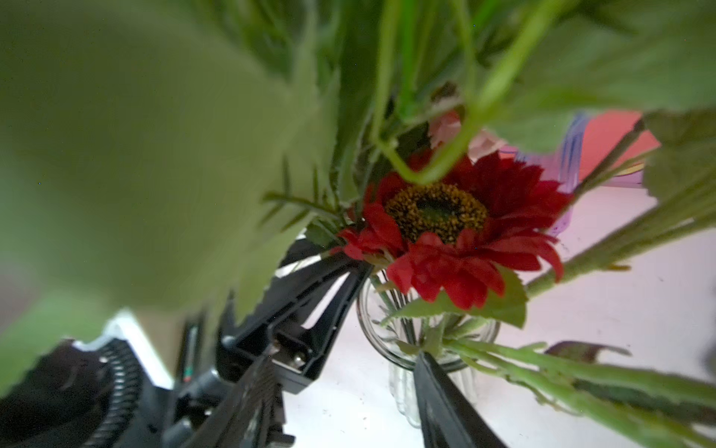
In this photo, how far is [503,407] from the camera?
289mm

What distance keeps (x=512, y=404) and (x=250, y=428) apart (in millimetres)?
346

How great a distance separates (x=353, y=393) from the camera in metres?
0.341

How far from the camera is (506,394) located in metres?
0.296

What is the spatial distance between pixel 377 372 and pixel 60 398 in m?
0.317

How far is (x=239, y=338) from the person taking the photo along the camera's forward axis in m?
0.113

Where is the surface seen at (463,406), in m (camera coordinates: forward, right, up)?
(0.067, 0.032, -0.046)

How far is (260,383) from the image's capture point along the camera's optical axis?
7.5cm

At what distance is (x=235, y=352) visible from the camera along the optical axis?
11.3 cm

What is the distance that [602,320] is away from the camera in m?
0.319

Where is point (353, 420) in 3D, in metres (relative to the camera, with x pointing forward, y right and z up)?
(0.320, 0.013, -0.236)

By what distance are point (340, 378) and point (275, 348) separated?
27.3 cm

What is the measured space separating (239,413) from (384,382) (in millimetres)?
331

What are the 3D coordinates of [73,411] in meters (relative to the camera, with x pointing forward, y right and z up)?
(0.121, -0.131, -0.086)

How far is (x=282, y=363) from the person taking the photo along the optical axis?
134 millimetres

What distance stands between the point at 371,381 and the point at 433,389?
0.311m

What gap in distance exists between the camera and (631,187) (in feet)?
1.452
